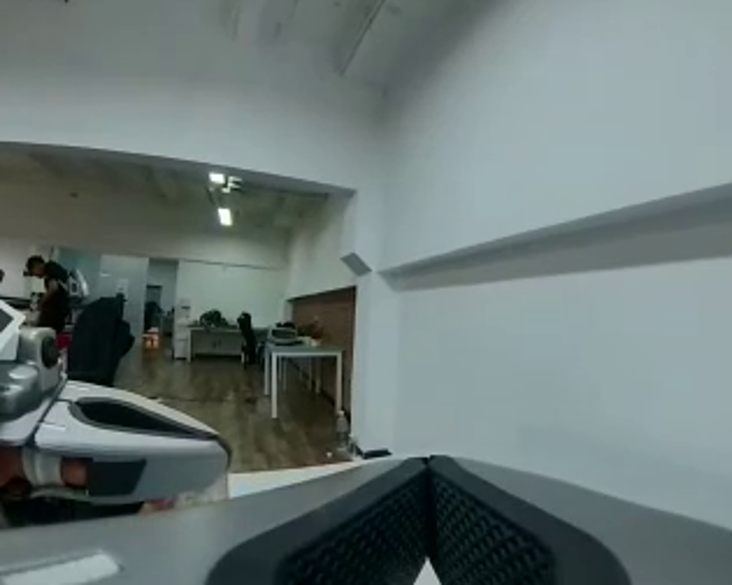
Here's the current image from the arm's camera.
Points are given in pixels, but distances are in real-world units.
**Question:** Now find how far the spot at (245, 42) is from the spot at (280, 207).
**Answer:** approximately 3.47 meters

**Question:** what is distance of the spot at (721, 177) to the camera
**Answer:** approximately 0.56 meters

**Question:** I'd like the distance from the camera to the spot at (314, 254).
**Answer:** approximately 5.53 meters

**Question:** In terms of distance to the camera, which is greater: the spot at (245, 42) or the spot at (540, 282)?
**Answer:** the spot at (245, 42)

